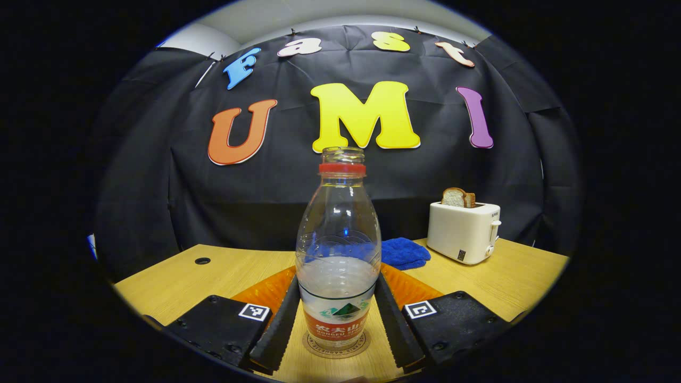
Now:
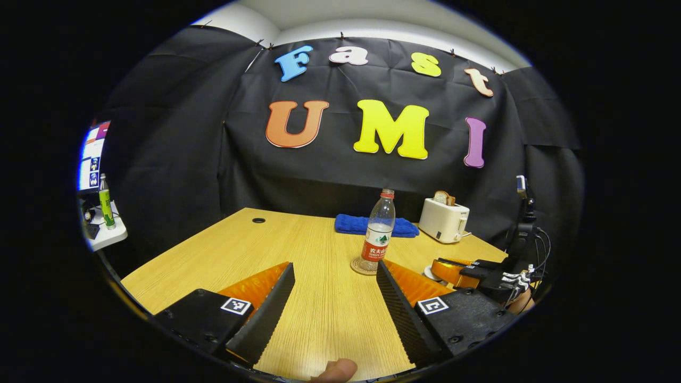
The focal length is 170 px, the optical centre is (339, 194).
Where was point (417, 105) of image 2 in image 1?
[390, 80]
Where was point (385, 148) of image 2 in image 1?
[357, 141]
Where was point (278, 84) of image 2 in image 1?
[224, 93]
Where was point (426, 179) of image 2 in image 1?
[425, 175]
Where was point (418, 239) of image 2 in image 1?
[431, 266]
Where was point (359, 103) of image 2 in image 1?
[313, 90]
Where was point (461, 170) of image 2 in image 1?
[467, 154]
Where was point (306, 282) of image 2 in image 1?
out of view
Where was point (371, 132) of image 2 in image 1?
[334, 122]
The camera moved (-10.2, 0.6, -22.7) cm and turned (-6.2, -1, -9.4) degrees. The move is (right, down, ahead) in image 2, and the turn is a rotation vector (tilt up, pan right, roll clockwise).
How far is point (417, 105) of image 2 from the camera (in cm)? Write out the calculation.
In image 1: (390, 80)
Lens distortion: too large to triangulate
Depth ≈ 64.2 cm
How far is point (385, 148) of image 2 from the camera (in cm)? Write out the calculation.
In image 1: (357, 141)
Lens distortion: too large to triangulate
Depth ≈ 68.2 cm
